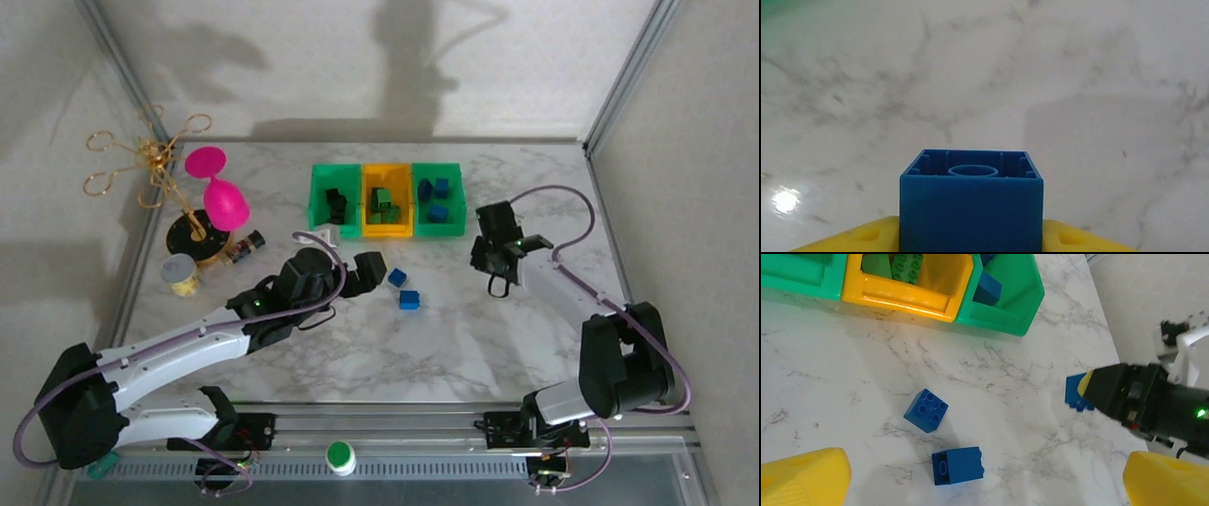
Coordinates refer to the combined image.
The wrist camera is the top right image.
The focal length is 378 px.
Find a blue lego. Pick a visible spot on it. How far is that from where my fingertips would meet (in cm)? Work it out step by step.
Where the fingertips would meet: at (970, 239), depth: about 9.3 cm
Blue lego: at (970, 245), depth: about 8.0 cm
Ahead = object depth - fingertip depth = 8.0 - 9.3 = -1.3 cm
Right of the fingertips: about 0.0 cm
Down from the fingertips: about -0.4 cm
Distance = sqrt(ahead^2 + right^2 + down^2) = sqrt((-1.3)^2 + 0.0^2 + (-0.4)^2) = 1.4 cm
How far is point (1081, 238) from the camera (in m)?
0.080
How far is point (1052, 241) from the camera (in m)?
0.077
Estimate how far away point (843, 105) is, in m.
0.170
